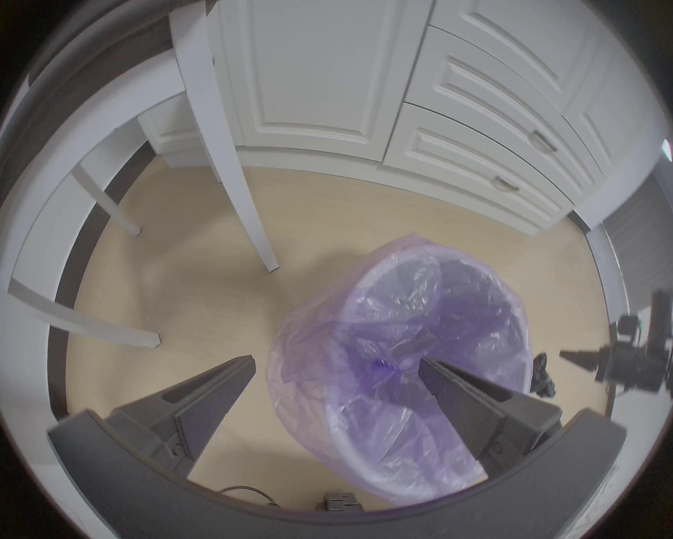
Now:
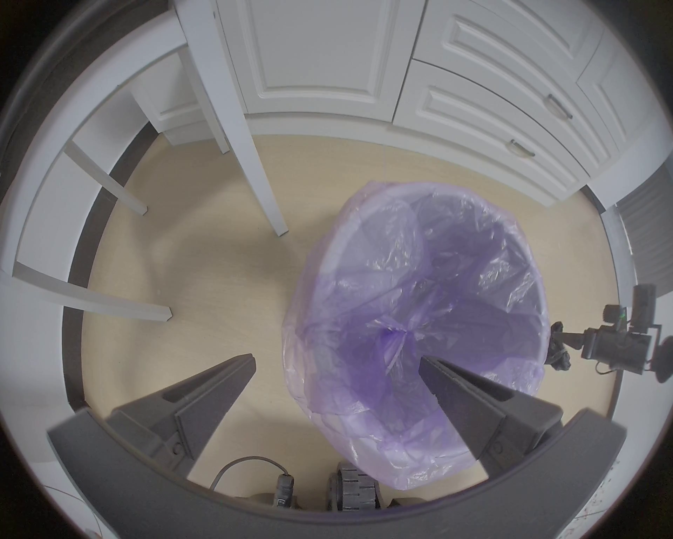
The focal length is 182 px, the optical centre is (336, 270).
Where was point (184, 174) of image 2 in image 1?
[180, 200]
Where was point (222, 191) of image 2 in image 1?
[216, 221]
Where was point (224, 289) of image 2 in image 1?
[213, 321]
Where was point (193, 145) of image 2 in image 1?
[190, 169]
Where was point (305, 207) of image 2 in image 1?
[296, 244]
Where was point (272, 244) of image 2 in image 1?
[262, 279]
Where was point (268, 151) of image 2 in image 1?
[262, 184]
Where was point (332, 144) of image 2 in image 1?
[324, 180]
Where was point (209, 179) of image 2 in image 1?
[203, 207]
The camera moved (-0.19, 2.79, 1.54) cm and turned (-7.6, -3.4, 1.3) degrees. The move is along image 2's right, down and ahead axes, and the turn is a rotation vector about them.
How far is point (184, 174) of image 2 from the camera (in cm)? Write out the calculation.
In image 1: (180, 200)
Lens distortion: too large to triangulate
Depth by eye: about 42.7 cm
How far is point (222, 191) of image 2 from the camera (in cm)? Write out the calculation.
In image 1: (216, 221)
Lens distortion: too large to triangulate
Depth by eye: about 40.8 cm
